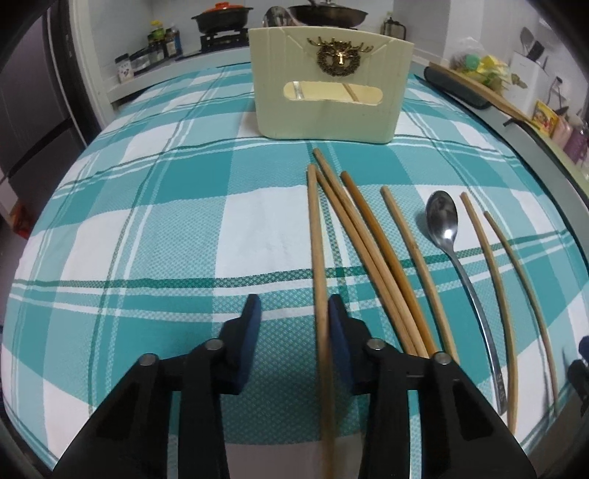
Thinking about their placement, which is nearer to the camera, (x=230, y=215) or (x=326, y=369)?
(x=326, y=369)

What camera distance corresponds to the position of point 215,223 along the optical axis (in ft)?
0.524

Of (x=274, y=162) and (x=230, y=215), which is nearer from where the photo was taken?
(x=230, y=215)

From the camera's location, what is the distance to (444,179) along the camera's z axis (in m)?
0.192

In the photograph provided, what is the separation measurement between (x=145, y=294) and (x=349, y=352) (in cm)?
12.9

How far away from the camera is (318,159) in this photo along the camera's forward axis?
0.196m

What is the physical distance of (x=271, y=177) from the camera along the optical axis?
0.187 m

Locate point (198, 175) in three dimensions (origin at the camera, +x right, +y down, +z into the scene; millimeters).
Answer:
(-88, -64, 194)

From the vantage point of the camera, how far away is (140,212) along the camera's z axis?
0.170 m

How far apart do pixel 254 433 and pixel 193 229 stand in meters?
0.140

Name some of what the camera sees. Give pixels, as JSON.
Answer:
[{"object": "holder", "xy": [330, 84]}]

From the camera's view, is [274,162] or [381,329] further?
[274,162]

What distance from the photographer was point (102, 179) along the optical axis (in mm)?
209

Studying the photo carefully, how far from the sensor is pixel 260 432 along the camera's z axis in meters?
0.083

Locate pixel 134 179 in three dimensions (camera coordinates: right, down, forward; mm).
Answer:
(-175, -72, 200)

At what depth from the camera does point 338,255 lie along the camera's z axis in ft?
0.466

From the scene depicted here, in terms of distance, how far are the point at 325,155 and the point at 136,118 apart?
401 millimetres

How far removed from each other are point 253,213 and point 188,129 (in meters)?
0.194
